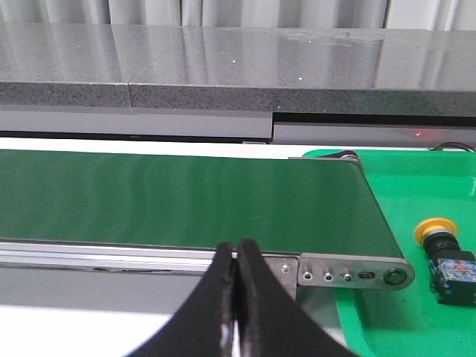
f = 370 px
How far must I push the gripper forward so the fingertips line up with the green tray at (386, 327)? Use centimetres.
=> Roughly 13.2 centimetres.
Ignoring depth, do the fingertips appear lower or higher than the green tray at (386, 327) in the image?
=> The fingertips are higher in the image.
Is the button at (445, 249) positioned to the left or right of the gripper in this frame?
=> Hmm, right.
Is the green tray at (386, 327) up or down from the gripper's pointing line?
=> It's down.
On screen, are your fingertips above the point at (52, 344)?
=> Yes.
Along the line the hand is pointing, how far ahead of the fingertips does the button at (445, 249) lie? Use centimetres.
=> Looks like 19.1 centimetres.
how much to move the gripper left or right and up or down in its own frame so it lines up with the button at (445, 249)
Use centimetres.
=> Go 18.5 centimetres to the right and 11.4 centimetres down.
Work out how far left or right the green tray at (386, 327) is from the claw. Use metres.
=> Roughly 0.115 metres to the right.
